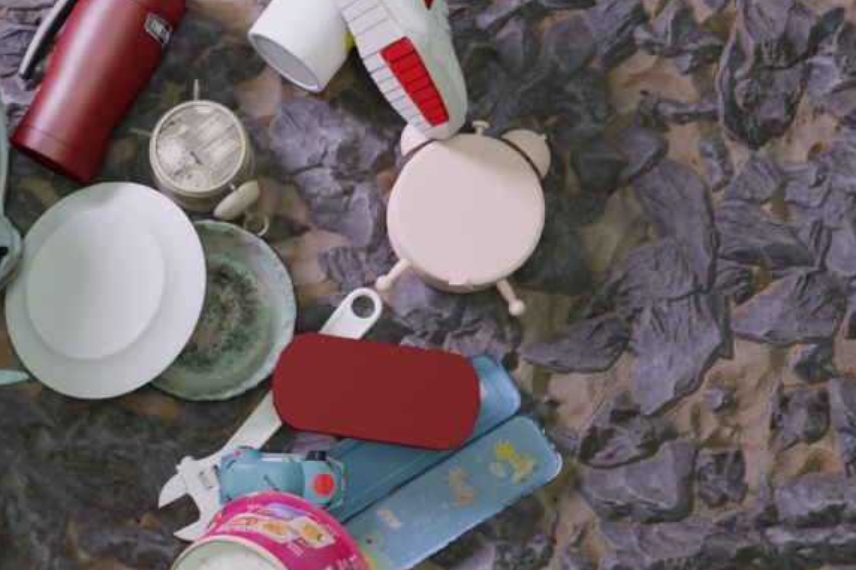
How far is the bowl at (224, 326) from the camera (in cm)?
118.2
